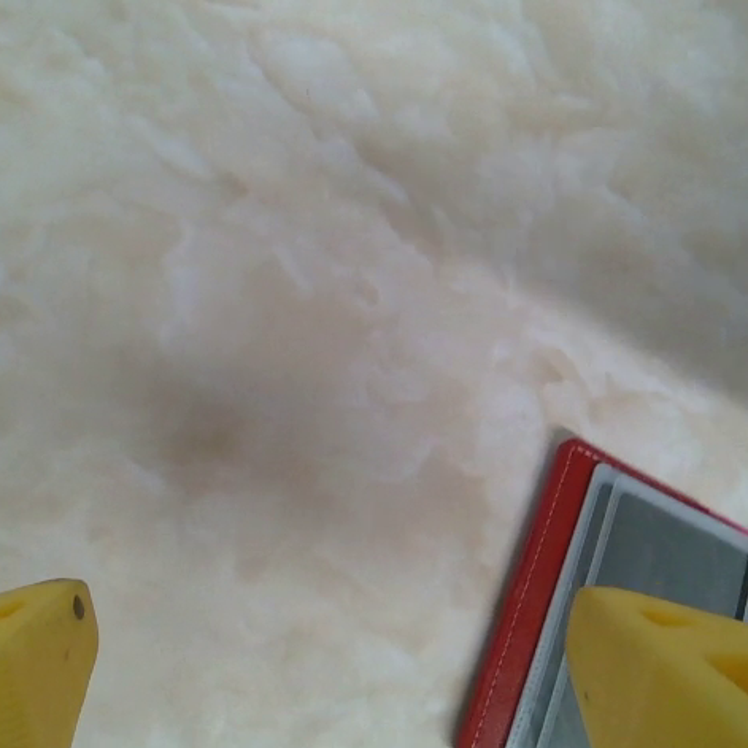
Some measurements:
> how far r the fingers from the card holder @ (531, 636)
0.119 meters.
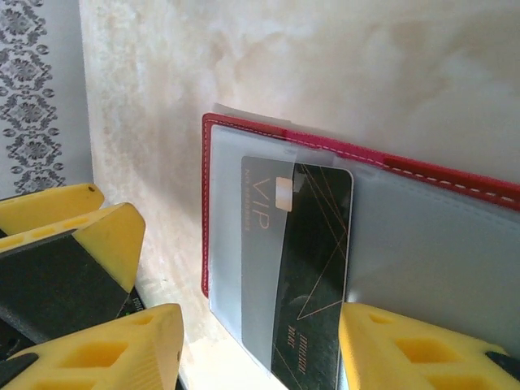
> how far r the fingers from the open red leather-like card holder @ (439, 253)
0.051 meters.
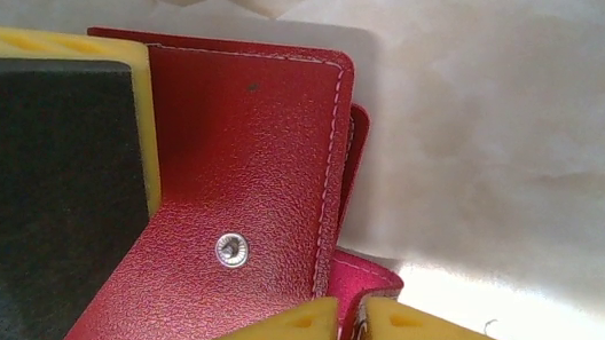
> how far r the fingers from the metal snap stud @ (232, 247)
0.039 meters.
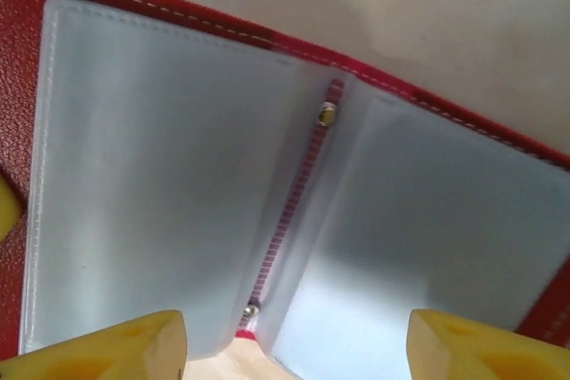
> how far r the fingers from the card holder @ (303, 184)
0.039 meters.
